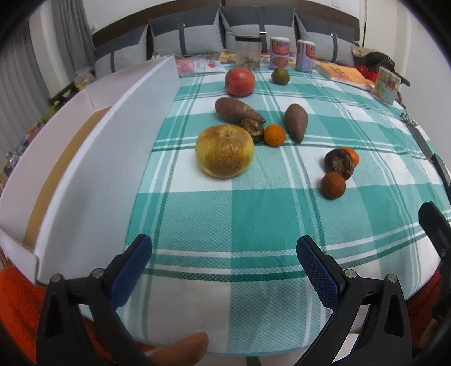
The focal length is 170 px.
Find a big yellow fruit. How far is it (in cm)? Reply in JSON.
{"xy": [224, 147], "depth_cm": 17.4}
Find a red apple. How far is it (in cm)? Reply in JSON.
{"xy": [240, 79], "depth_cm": 30.1}
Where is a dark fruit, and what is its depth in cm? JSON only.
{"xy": [337, 160], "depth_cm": 18.5}
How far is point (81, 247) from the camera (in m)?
0.101
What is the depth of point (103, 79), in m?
0.341
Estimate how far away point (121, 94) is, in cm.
39.0
